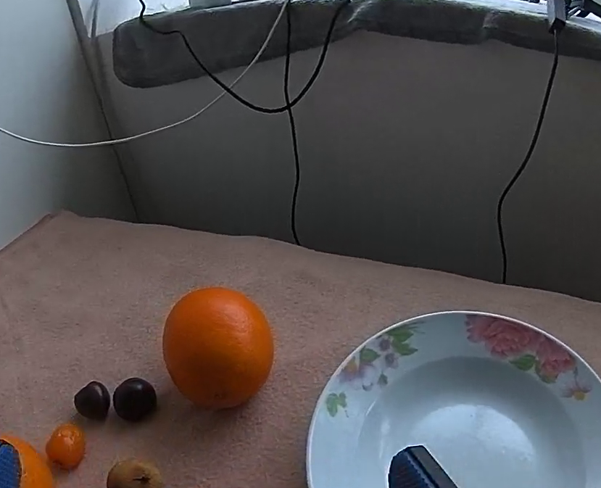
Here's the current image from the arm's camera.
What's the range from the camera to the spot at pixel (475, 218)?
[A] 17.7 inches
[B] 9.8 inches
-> [A]
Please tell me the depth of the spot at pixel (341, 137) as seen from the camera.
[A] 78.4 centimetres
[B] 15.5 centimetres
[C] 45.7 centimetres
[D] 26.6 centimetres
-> [C]
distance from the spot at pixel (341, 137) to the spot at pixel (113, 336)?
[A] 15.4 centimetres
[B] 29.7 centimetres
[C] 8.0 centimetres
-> [B]
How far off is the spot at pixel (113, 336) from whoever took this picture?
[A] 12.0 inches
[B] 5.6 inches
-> [A]
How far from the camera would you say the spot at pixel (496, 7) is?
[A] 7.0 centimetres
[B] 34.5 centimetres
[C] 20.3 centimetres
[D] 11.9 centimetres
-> [B]
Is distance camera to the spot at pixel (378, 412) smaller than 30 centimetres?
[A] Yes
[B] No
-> [A]
